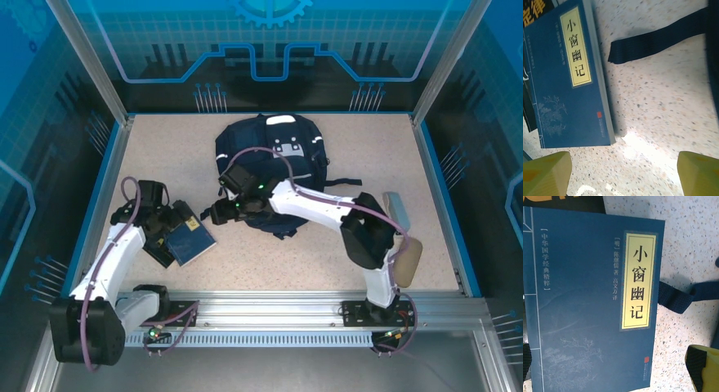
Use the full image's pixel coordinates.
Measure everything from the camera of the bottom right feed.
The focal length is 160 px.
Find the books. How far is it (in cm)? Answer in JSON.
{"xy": [588, 306], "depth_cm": 14.4}
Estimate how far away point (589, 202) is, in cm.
13.7
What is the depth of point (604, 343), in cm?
15.6
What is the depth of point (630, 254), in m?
0.145
